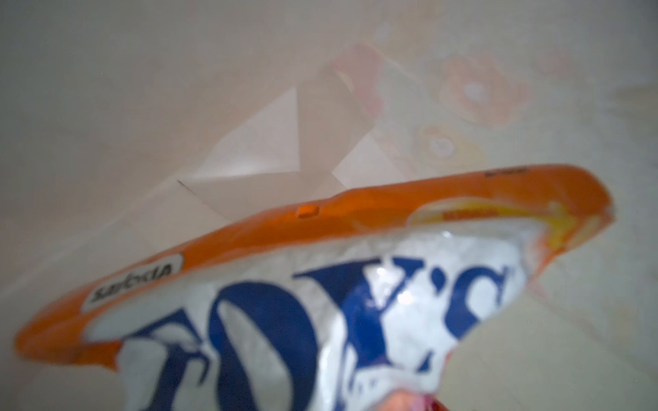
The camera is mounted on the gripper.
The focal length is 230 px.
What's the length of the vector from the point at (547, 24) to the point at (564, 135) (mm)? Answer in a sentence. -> distance from the point at (547, 24) to the point at (564, 135) is roughly 134 mm
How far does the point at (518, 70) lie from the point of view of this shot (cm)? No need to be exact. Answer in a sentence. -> The point at (518, 70) sits 32 cm from the camera.
